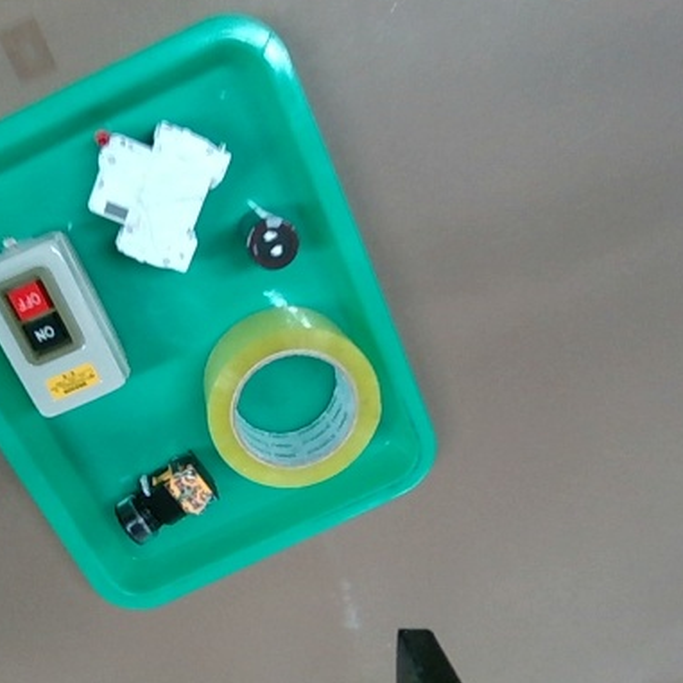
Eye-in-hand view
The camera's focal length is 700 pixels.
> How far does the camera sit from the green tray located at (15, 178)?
Approximately 0.407 m.
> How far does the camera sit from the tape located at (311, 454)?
Approximately 0.459 m.
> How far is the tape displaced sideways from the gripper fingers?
Roughly 0.057 m right.
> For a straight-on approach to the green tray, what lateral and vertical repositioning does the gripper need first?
0.122 m left and 0.160 m up should do it.
